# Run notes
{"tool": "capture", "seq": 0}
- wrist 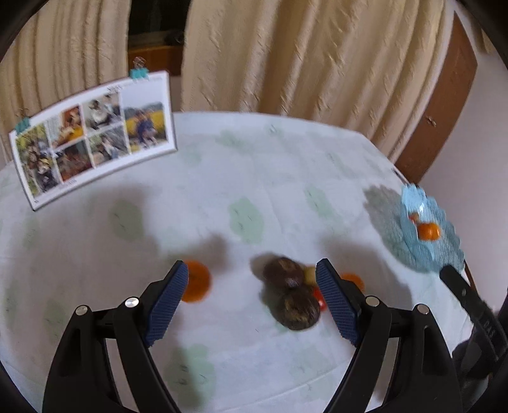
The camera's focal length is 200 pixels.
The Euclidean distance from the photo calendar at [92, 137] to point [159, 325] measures 28.9 cm.
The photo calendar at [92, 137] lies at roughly 20.4 cm from the camera.
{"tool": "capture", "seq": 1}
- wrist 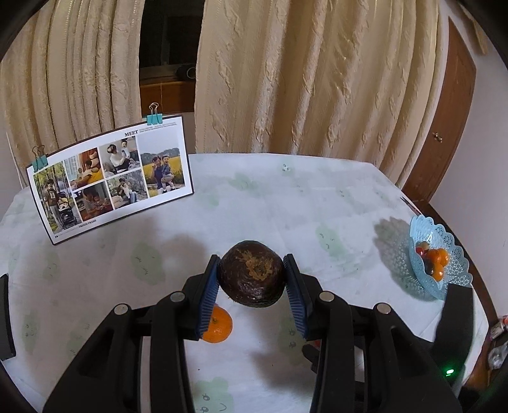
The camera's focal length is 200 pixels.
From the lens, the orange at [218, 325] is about 16.2 cm away.
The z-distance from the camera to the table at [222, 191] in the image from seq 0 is 26.9 cm.
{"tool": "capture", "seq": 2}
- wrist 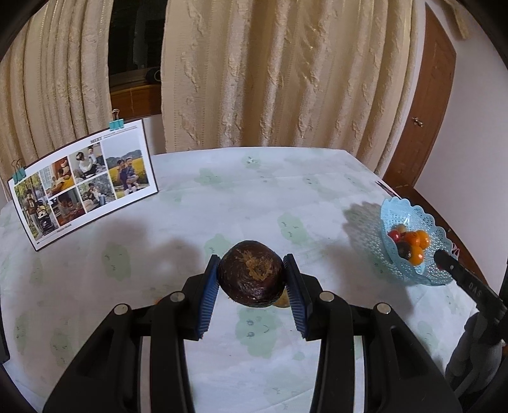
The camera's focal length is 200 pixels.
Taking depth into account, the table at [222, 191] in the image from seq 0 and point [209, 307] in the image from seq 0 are 15.8 cm apart.
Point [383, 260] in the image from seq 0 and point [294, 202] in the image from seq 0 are 16.5 cm apart.
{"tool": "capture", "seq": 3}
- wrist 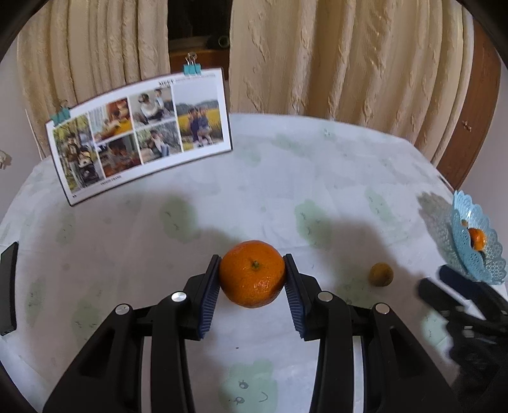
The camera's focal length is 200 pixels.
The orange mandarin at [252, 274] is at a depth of 9.9 cm.
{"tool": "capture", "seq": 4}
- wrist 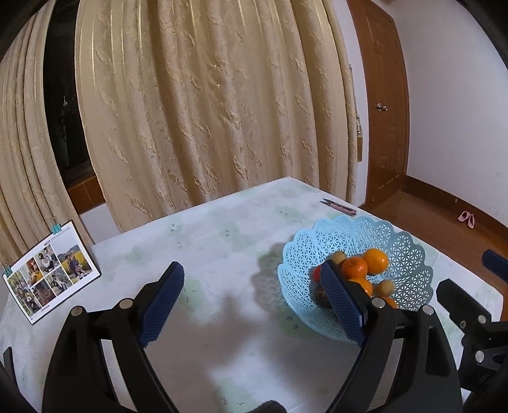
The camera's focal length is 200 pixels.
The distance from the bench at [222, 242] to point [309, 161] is 65.0 cm.
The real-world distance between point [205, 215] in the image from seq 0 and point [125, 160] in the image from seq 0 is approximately 17.0 cm.
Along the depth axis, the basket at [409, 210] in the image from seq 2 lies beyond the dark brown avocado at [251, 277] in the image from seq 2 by 23.1 cm.
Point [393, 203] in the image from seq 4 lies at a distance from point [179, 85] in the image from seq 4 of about 212.3 cm.
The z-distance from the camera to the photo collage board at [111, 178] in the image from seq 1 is 24.5 cm.
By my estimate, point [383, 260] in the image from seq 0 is 23.8 cm from the camera.
